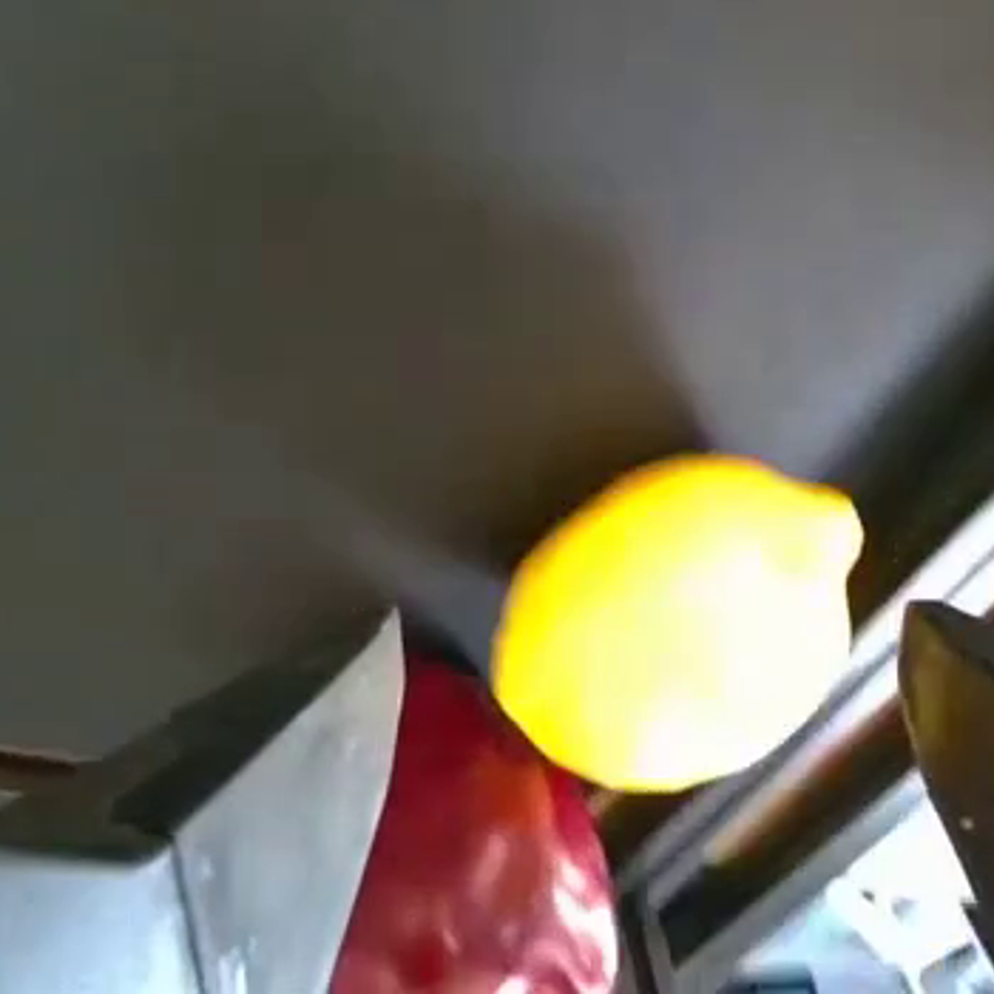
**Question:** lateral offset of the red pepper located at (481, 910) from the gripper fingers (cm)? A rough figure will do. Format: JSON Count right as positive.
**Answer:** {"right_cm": -3}

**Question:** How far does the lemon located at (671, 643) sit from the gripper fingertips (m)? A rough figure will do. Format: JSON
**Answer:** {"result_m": 0.05}

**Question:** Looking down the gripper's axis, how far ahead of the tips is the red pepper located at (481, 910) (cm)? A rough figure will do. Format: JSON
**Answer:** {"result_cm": 2}

